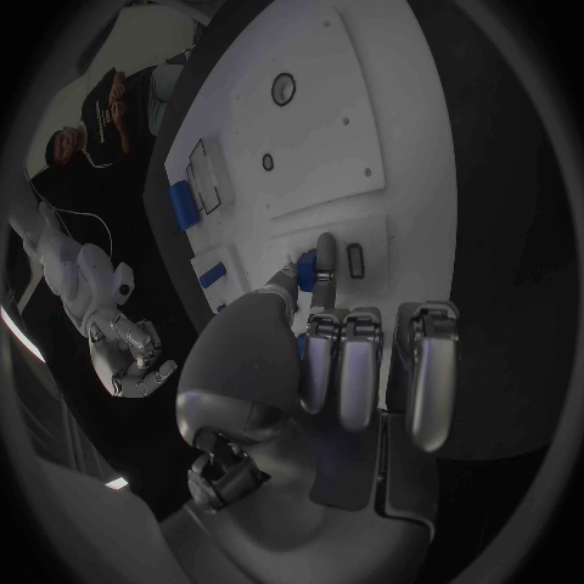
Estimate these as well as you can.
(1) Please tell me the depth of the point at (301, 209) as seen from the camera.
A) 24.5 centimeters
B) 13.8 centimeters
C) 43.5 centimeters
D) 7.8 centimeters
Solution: B)
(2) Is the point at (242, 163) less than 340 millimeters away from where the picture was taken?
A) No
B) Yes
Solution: B)
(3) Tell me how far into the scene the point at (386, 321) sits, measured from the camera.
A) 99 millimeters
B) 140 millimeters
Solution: B)
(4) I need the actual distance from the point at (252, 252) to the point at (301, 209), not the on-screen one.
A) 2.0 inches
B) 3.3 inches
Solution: B)
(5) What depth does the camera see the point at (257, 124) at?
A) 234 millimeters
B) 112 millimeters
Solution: B)
